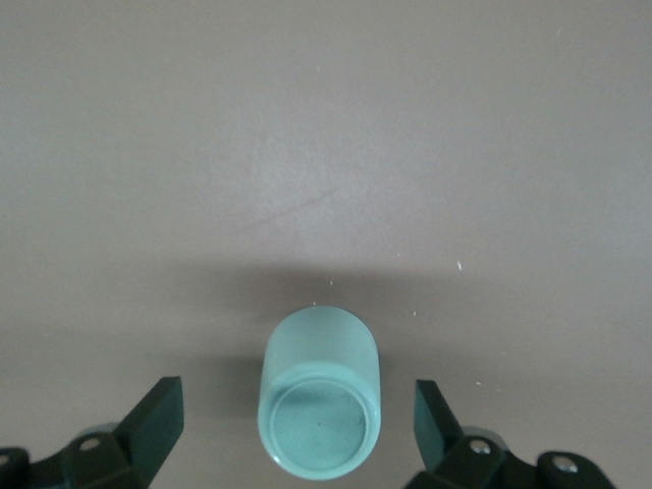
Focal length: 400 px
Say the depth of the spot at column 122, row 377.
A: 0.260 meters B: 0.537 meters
A: 0.260 meters
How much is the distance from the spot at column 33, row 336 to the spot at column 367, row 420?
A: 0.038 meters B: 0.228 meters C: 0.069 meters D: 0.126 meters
B: 0.228 meters
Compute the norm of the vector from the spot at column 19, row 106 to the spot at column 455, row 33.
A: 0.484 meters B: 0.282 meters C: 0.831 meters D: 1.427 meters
B: 0.282 meters
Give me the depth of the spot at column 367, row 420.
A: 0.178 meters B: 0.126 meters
A: 0.178 meters
